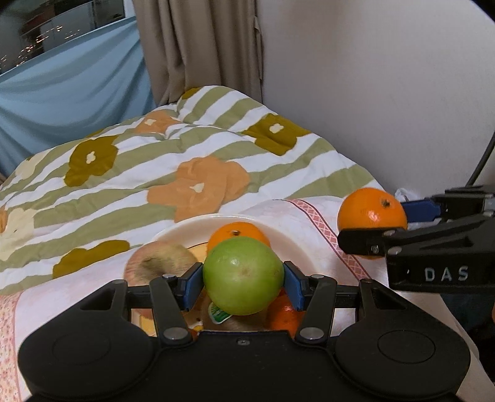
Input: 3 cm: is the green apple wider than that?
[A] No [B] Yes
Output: B
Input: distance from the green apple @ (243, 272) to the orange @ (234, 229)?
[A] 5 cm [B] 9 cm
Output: B
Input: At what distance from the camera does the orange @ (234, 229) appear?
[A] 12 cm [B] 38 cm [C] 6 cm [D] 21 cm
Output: D
